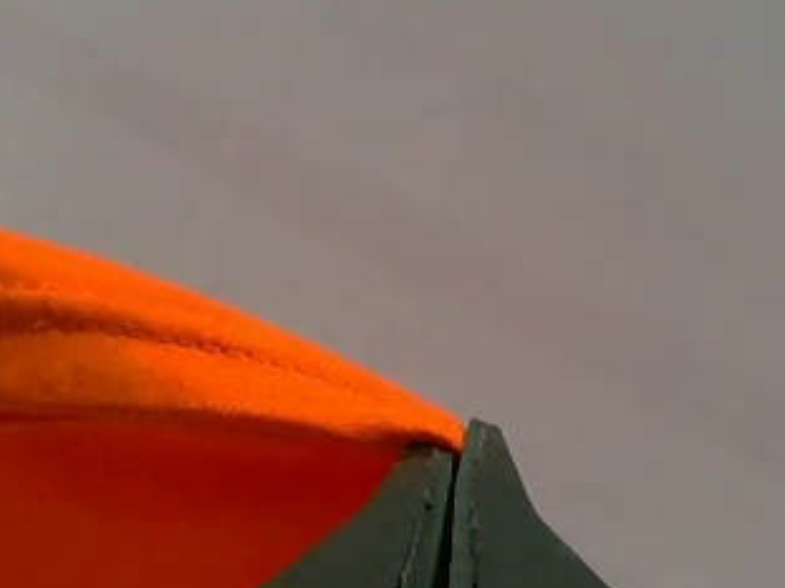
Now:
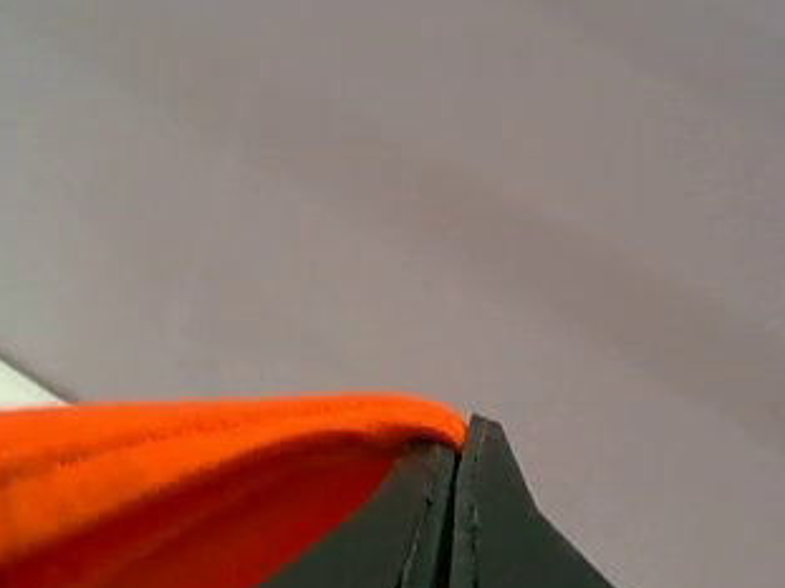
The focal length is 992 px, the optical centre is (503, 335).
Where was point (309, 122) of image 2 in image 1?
hidden
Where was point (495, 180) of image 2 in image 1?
hidden
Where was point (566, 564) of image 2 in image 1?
on the gripper
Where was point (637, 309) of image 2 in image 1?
hidden
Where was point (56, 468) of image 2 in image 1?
moved
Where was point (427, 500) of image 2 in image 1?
on the gripper
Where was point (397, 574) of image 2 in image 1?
on the gripper
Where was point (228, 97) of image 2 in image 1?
hidden
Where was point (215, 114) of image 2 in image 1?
hidden
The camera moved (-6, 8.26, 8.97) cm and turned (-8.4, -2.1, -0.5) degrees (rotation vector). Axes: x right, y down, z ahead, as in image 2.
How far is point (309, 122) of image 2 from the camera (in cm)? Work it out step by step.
Match in image 1: hidden, so can't triangulate
Depth by eye ≈ 76.4 cm
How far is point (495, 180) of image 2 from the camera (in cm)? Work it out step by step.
Match in image 1: hidden, so can't triangulate
Depth by eye ≈ 72.6 cm
